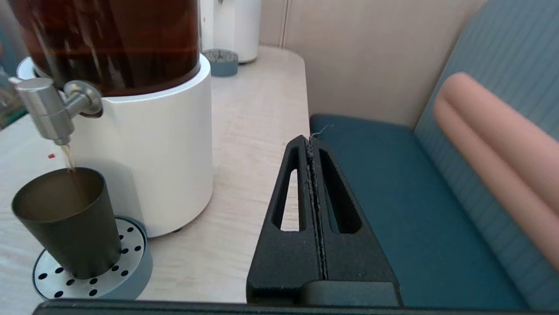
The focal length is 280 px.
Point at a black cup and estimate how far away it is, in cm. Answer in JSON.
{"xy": [70, 220], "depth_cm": 25.4}
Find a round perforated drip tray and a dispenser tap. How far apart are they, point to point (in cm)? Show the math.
Round perforated drip tray: pixel (130, 257), depth ≈ 34.5 cm
Dispenser tap: pixel (48, 110), depth ≈ 23.3 cm
Gap in the image plane ≈ 16.3 cm
Depth gap = 34.5 - 23.3 = 11.2 cm
Distance = √(gap in the image plane² + depth gap²) = √(16.3² + 11.2²) = 19.8 cm
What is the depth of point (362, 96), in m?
1.330
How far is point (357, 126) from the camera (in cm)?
129.6
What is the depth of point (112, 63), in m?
0.270
